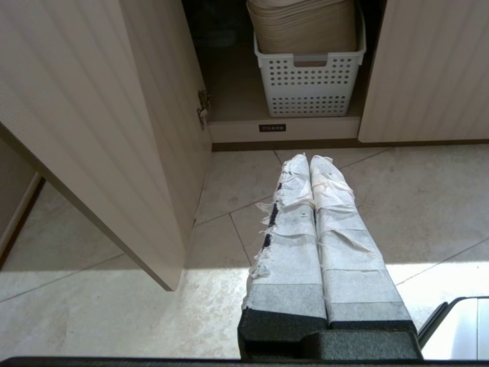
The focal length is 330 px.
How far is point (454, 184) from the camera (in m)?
0.860
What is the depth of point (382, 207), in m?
0.832
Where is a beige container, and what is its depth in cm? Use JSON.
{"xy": [308, 26], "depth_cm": 72.7}
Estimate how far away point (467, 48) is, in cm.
66.0
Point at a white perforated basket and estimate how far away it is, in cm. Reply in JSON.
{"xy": [308, 80], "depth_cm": 81.2}
